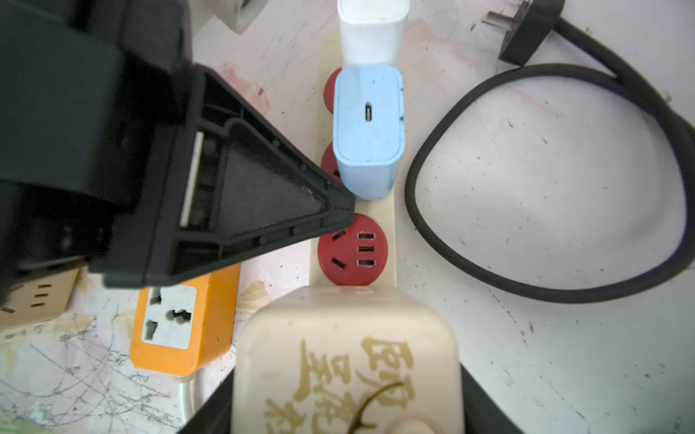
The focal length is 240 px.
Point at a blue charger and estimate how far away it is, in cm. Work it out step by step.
Location: (368, 124)
Edge pixels: (333, 132), (404, 132)
Span in pixels = 404 - 333 = 71 px
Physical span ≈ 2.9 cm
Distance from the camera = focal length · physical span / span in pixels = 240 · 2.9 / 71 = 9.8 cm
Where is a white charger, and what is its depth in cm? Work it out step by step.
Location: (370, 33)
Edge pixels: (340, 34), (403, 34)
Span in pixels = 403 - 340 = 63 px
Physical span ≈ 2.7 cm
Distance from the camera = focal length · physical span / span in pixels = 240 · 2.7 / 63 = 10.3 cm
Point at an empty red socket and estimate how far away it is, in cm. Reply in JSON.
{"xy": [353, 250], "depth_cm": 12.8}
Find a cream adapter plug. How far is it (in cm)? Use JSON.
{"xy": [346, 349], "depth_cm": 5.8}
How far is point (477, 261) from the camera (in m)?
0.158
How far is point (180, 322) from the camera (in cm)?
15.0
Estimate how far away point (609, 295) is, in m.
0.128
